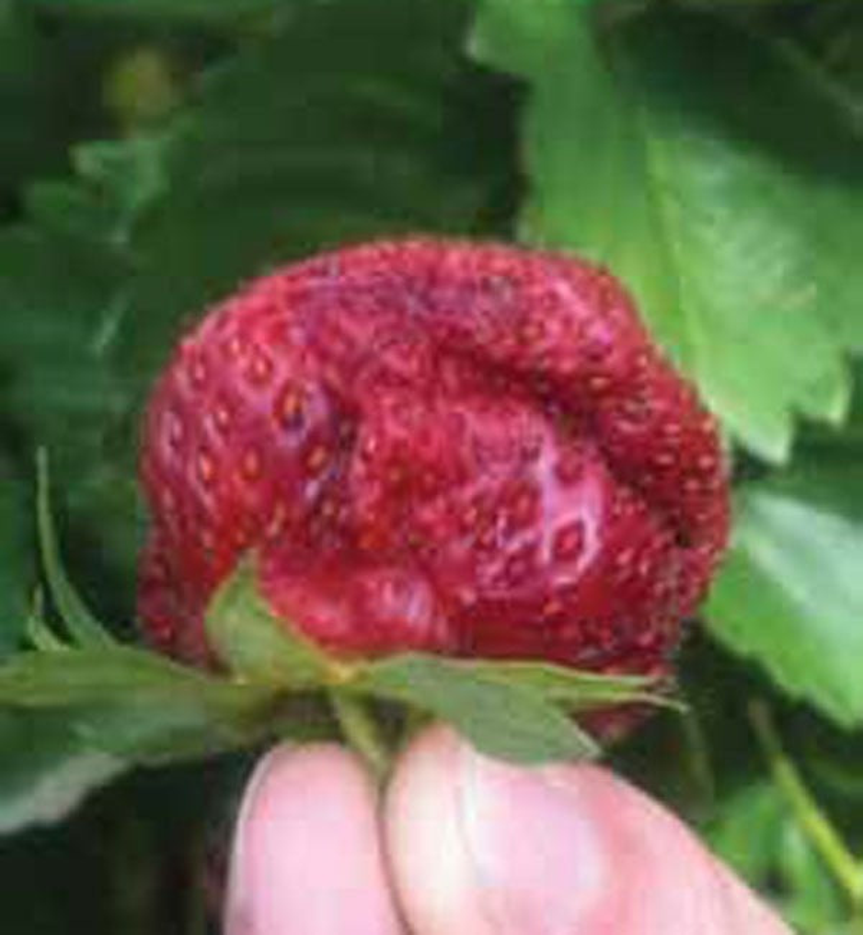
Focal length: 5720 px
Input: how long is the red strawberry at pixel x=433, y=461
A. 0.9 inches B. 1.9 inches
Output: B
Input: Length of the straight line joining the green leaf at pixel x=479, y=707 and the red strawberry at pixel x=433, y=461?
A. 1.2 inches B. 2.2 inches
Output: A
